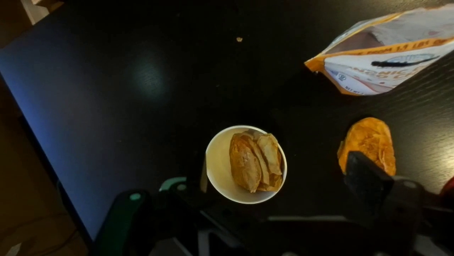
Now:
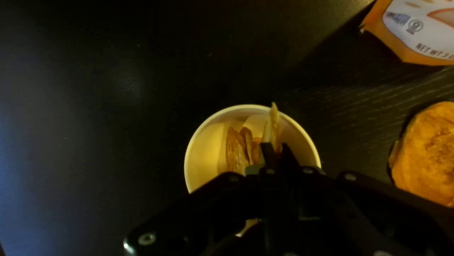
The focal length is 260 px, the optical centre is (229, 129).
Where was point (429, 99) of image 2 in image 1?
[361, 115]
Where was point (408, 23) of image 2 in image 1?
[338, 75]
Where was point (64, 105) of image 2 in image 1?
[117, 115]
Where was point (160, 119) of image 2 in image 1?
[185, 126]
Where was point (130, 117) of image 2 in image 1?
[164, 124]
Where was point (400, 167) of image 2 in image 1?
[344, 158]
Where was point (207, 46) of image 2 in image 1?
[216, 77]
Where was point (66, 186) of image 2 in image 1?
[120, 170]
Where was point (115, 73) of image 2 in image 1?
[152, 94]
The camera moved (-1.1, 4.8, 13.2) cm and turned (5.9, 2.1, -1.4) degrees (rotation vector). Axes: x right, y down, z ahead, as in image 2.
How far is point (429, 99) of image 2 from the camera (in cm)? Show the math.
Match in image 1: (361, 115)
Lens distortion: small
Corrected for the turn = (361, 115) rotated by (-5.9, -2.1, 1.4) degrees = (349, 145)
Disparity in x = 349 - 429 = -80 px
Pixels from centre = 349 - 229 = 120 px
Depth = (focal length · move right - pixels from centre · move ahead) / disparity = (260 · (-1.1) - 120 · 13.2) / (-80) = (-286 - 1584) / (-80) = -1870 / (-80) = 23.4 cm
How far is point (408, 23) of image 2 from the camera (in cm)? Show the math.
Match in image 1: (338, 75)
Lens distortion: small
Corrected for the turn = (338, 75) rotated by (-5.9, -2.1, 1.4) degrees = (326, 105)
Disparity in x = 326 - 408 = -82 px
Pixels from centre = 326 - 229 = 97 px
Depth = (focal length · move right - pixels from centre · move ahead) / disparity = (260 · (-1.1) - 97 · 13.2) / (-82) = (-286 - 1280.4) / (-82) = -1566.4 / (-82) = 19.1 cm
